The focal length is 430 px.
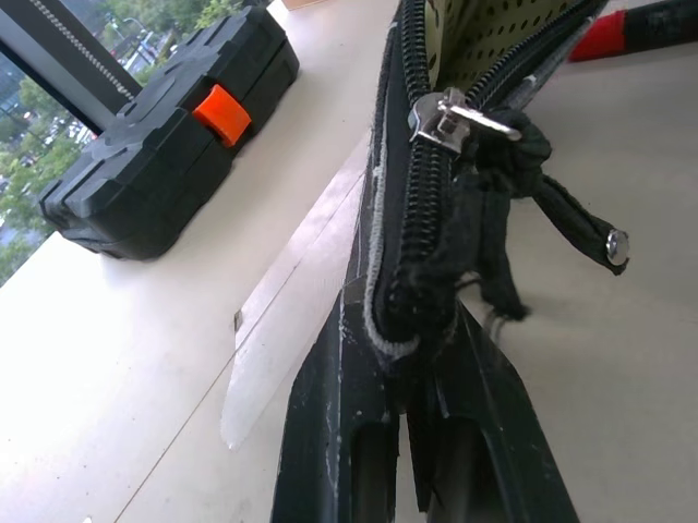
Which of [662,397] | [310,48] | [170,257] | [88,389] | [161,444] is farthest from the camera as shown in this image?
[310,48]

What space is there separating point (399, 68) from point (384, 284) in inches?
1.83

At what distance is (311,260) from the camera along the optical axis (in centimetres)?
21.0

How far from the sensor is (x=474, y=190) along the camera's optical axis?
6.9 centimetres

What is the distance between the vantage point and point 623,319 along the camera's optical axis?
12.5cm

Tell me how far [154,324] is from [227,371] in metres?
0.077

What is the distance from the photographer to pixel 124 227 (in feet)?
0.860

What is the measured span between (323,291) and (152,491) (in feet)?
0.353

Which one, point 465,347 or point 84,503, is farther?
point 84,503

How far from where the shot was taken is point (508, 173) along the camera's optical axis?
74 millimetres

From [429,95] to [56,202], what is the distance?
0.284m

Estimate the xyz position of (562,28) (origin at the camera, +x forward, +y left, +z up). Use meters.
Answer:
(0.091, -0.045, 0.051)

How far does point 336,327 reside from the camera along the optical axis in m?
0.070

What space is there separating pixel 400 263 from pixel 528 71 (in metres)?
0.054

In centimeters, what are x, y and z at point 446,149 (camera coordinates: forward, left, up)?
(7.0, -1.6, 1.9)

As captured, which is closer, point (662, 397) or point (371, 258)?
point (371, 258)

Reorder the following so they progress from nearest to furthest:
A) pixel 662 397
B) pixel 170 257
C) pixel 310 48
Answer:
pixel 662 397 < pixel 170 257 < pixel 310 48

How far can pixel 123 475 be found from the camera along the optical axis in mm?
186

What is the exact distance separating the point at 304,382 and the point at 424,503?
2.7cm

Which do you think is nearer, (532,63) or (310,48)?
(532,63)

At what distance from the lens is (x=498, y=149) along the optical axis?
2.85 inches

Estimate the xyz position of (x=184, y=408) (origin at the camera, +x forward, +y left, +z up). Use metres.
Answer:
(0.193, 0.074, -0.064)

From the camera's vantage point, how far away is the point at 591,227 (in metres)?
0.090
